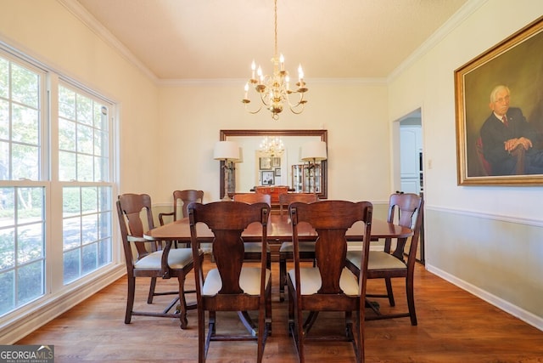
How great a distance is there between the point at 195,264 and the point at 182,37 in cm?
260

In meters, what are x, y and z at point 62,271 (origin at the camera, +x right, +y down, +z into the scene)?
(-1.83, 0.79, 2.14)

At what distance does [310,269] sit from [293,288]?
0.21 m

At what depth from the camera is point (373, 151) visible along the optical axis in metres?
3.95

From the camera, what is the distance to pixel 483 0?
218 centimetres

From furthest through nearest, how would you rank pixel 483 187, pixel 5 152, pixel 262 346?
pixel 483 187 → pixel 5 152 → pixel 262 346

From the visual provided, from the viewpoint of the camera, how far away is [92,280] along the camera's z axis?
2.42 m

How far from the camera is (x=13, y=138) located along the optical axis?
1796 mm

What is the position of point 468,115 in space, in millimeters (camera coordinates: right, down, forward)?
(1906, -639, 2363)

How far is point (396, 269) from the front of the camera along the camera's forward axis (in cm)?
178

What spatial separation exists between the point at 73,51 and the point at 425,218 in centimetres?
419

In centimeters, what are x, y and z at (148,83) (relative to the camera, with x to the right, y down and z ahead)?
(-183, -145, 364)

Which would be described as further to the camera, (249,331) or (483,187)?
(483,187)

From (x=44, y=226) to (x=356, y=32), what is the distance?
3.48 meters

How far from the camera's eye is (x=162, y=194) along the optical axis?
3.88 metres

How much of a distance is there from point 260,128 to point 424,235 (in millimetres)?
2734

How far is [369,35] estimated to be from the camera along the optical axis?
2729 millimetres

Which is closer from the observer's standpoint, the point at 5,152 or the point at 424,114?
the point at 5,152

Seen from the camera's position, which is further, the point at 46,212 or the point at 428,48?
the point at 428,48

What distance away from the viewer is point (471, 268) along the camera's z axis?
2377mm

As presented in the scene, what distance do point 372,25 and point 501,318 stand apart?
9.41 feet

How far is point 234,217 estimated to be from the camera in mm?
1264

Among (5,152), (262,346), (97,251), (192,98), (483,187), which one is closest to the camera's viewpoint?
(262,346)
